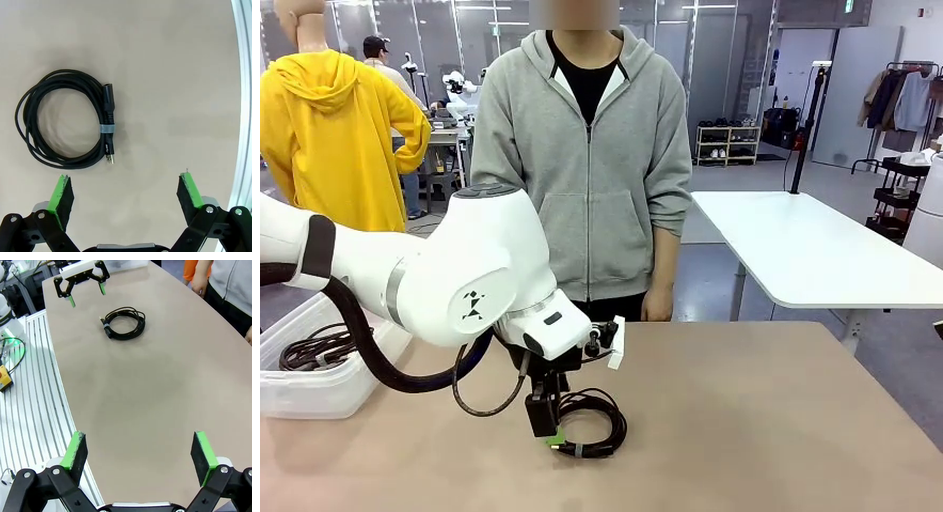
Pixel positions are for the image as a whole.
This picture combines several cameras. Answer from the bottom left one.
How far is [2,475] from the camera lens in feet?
1.652

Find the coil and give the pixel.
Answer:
(123, 322)

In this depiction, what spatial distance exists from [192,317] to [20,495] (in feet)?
2.246

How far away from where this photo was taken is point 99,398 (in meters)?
0.474

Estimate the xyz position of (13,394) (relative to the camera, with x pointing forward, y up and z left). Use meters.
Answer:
(0.679, -0.032, 0.460)

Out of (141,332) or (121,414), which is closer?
(121,414)

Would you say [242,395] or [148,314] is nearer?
[242,395]

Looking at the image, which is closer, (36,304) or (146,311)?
(146,311)

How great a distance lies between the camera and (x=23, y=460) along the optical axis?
1.763 ft

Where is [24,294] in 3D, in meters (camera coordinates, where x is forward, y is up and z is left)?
(1.620, 0.957, 1.064)

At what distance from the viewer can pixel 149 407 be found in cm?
45.1

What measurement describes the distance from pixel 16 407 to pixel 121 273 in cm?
77.1

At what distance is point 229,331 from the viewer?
0.574 m

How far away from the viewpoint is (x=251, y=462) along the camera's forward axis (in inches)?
14.00

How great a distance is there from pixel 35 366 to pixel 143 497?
0.663 meters

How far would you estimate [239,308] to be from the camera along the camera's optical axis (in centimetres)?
63.3

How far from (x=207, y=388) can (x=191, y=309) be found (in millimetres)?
346

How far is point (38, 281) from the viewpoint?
6.969ft
